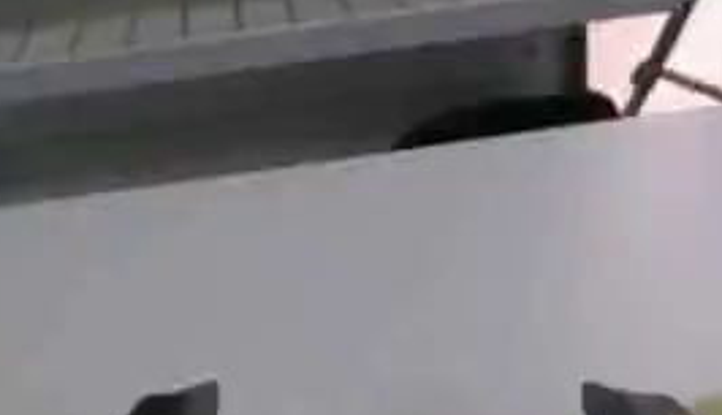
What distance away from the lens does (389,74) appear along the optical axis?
1306mm

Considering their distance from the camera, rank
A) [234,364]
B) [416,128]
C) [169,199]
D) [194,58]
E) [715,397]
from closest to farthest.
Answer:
[715,397] < [234,364] < [169,199] < [194,58] < [416,128]

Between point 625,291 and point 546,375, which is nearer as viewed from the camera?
point 546,375

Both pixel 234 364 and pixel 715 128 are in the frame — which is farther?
pixel 715 128

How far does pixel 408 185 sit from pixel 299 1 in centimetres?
60.6

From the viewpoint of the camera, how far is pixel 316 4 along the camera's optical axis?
0.97 metres

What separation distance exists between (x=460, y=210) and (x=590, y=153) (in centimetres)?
8.8

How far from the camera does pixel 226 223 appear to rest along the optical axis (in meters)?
0.41

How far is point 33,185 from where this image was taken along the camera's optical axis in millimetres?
1276

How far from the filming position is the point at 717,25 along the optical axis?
4.373 feet

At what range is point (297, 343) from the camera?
326mm

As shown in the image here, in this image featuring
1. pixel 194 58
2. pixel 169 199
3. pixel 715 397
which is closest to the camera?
pixel 715 397

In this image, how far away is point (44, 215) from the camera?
43.5 centimetres

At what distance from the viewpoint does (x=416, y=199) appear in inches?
16.47

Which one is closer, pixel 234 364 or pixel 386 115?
pixel 234 364

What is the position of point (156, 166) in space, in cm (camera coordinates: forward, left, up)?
(129.6, 29.7, 5.9)

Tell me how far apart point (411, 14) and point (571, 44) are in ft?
1.63

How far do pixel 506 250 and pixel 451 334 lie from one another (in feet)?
0.20

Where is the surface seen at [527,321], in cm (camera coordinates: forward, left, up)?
(32.7, -6.0, -4.1)

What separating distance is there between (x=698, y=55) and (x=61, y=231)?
1.19 meters

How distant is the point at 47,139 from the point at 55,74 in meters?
0.40

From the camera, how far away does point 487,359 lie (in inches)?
12.18

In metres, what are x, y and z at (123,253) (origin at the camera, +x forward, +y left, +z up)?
(0.396, 0.105, -0.020)
